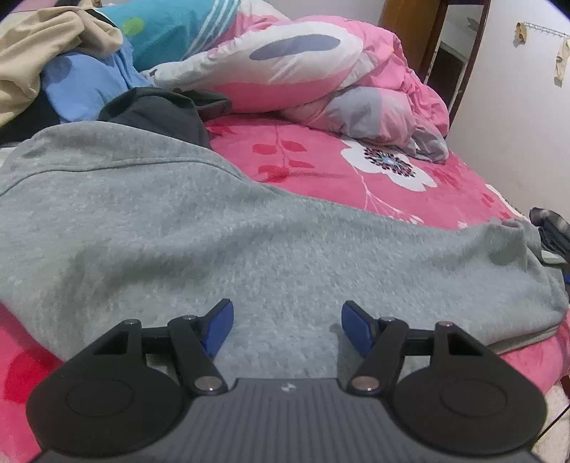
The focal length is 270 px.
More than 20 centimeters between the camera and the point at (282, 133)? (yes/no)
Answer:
Yes.
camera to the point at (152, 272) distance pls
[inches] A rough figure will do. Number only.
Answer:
6
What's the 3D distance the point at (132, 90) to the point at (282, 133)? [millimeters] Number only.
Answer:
309
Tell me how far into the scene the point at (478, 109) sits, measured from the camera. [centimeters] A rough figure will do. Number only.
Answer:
131
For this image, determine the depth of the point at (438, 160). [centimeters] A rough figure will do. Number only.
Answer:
66
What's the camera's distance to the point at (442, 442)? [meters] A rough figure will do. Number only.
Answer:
0.04
